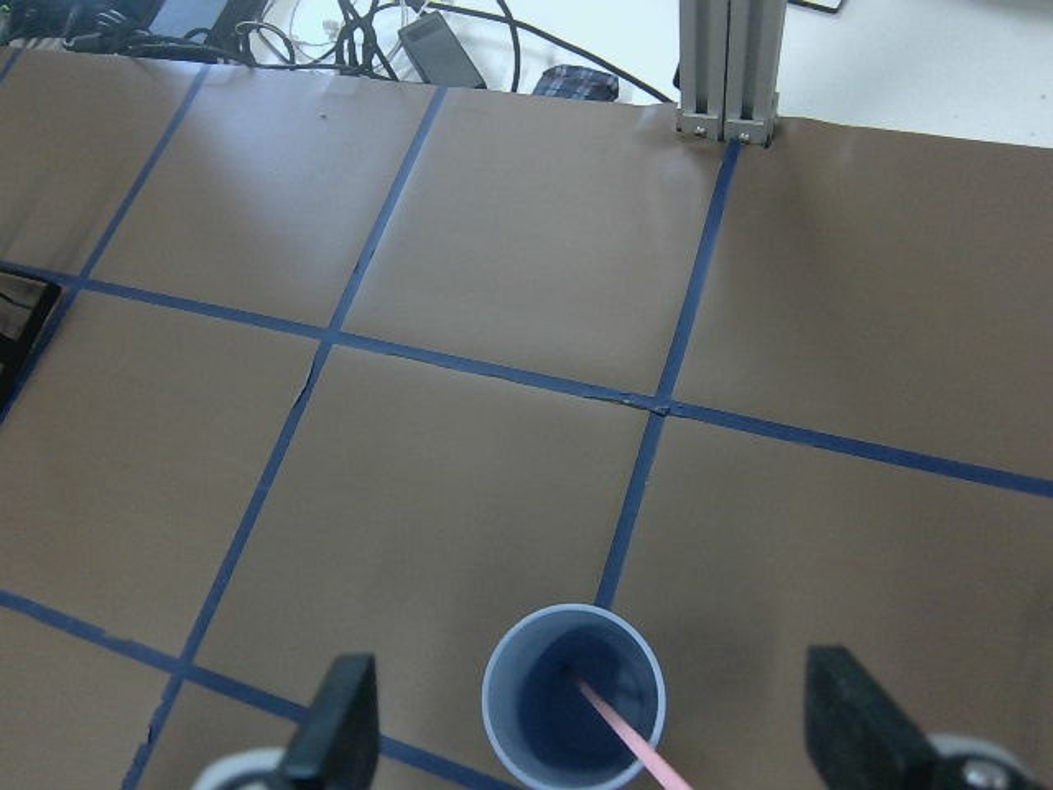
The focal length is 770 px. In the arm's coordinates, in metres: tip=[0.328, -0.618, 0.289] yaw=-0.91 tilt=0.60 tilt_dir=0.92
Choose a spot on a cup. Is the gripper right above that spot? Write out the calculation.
Cup: at (547, 733)
Spot straight below the gripper: (643, 727)
Offset right in the image ≈ -0.054 m
Offset up in the image ≈ 0.002 m
Image right, in the arm's axes = (cos(yaw), sin(yaw)) = (cos(-0.91), sin(-0.91)) = (0.614, -0.790)
Image up, in the arm's axes = (-sin(yaw), cos(yaw)) = (0.790, 0.614)
Move = offset right × image right + offset up × image up = -0.054 × (0.614, -0.790) + 0.002 × (0.790, 0.614) = (-0.032, 0.044) m
Target = tip + move = (0.328, -0.618) + (-0.032, 0.044) = (0.296, -0.574) m
Length of the move = √((-0.032)² + 0.044²) = 0.054 m
Lined up (within 0.02 m)? 0.054 ≥ 0.02, so no
